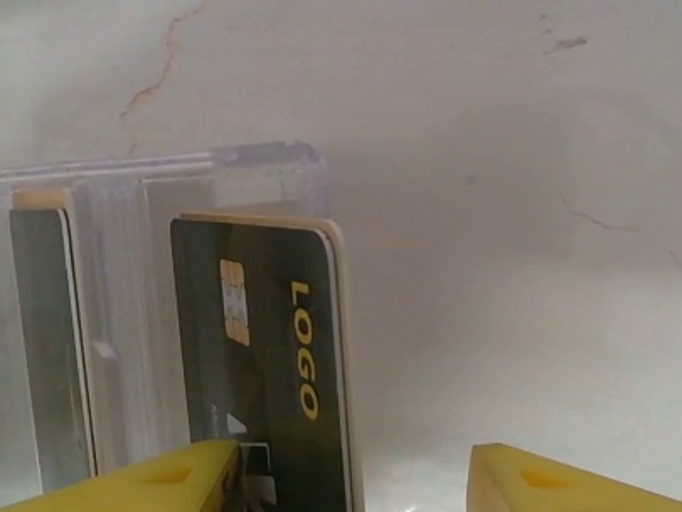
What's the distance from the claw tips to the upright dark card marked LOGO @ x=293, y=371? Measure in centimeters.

It measures 1.8 centimeters.

